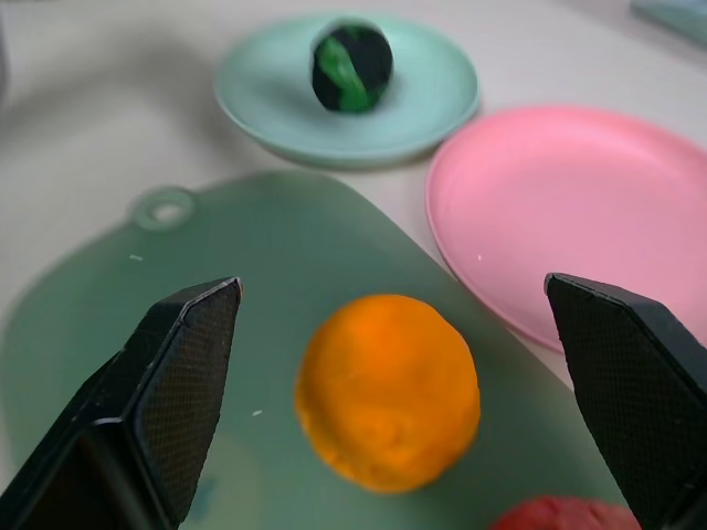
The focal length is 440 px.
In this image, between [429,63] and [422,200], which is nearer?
[422,200]

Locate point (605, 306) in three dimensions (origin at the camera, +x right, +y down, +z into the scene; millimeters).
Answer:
(46, 8, 77)

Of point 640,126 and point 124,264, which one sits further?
point 640,126

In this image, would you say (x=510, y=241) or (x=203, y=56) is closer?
(x=510, y=241)

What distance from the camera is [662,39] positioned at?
406 millimetres

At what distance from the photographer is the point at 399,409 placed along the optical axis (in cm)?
14.2

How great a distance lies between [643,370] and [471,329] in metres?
0.151

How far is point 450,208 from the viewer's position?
10.43 inches

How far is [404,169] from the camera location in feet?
0.955

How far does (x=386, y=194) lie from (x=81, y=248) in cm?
18.2

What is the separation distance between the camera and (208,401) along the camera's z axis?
0.079m

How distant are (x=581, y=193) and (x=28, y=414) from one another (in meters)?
0.322

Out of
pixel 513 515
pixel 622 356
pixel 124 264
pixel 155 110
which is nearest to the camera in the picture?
pixel 622 356

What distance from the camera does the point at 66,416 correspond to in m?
0.057

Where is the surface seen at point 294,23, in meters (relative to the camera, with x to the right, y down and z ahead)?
(-0.047, -0.211, 0.381)

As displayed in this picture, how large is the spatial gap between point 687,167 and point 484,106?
0.139m

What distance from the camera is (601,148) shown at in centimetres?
29.9

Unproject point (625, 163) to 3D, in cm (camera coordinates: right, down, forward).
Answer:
(18.6, -6.7, 29.0)

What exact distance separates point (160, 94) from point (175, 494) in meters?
0.345

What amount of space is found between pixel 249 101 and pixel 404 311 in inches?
9.50

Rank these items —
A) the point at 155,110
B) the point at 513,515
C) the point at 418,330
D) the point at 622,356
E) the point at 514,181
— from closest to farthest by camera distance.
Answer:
the point at 622,356 < the point at 513,515 < the point at 418,330 < the point at 514,181 < the point at 155,110

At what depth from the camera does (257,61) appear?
0.357 meters

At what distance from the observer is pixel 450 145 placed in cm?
29.0
